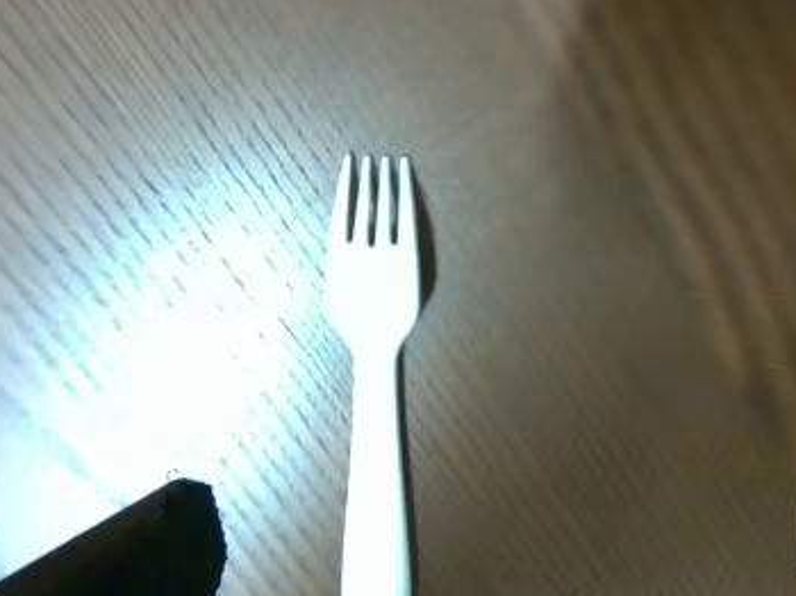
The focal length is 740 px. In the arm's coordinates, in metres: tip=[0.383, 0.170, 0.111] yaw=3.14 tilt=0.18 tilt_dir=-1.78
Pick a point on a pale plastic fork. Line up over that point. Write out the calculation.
Pale plastic fork: pixel (371, 269)
Where the gripper would land: (483, 261)
Offset right in the picture ≈ -0.031 m
Offset up in the picture ≈ -0.001 m
Picture right, in the arm's axes = (cos(yaw), sin(yaw)) = (cos(3.14), sin(3.14)) = (-1.000, 0.002)
Picture up, in the arm's axes = (-sin(yaw), cos(yaw)) = (-0.002, -1.000)
Move = offset right * picture right + offset up * picture up = -0.031 * (-1.000, 0.002) + (-0.001) * (-0.002, -1.000) = (0.031, 0.001) m
Goal = tip + move = (0.383, 0.170) + (0.031, 0.001) = (0.414, 0.171) m
Length of the move = sqrt(0.031^2 + 0.001^2) = 0.031 m
Lined up before the move (within 0.02 m)? 0.031 >= 0.02, so no
